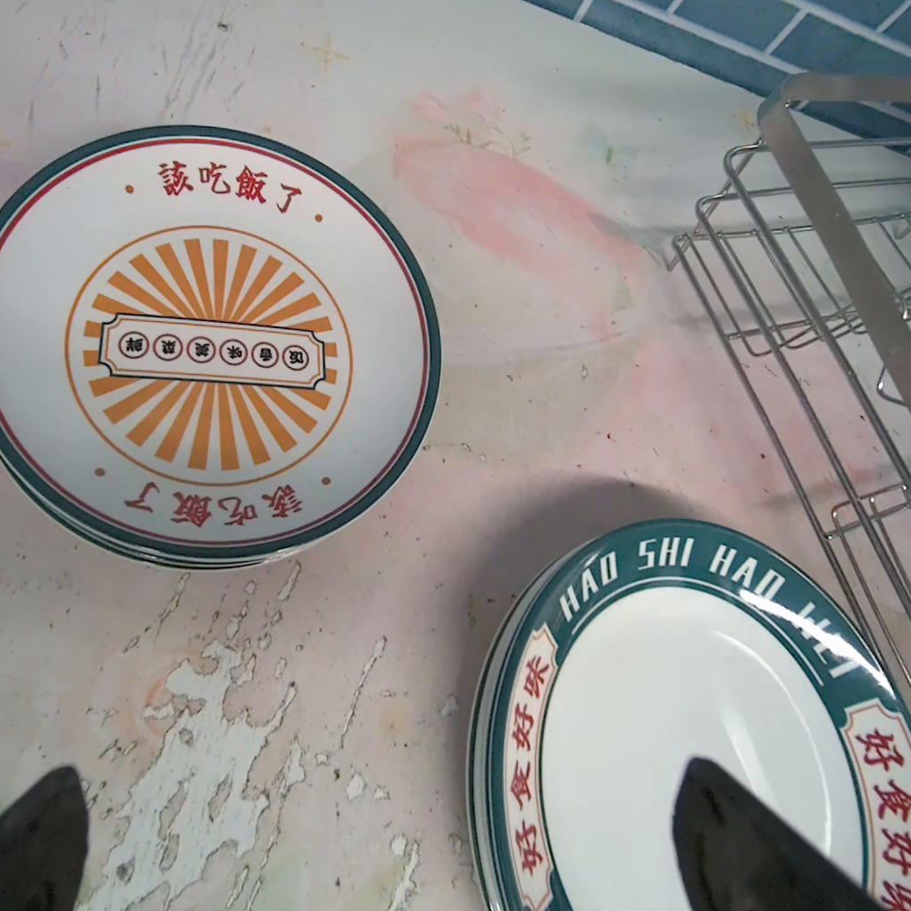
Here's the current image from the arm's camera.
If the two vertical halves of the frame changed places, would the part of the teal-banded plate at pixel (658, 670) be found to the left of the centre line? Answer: yes
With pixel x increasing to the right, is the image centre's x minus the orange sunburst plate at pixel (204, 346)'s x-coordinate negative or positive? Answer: positive
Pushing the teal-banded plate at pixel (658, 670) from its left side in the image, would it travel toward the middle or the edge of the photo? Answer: the edge
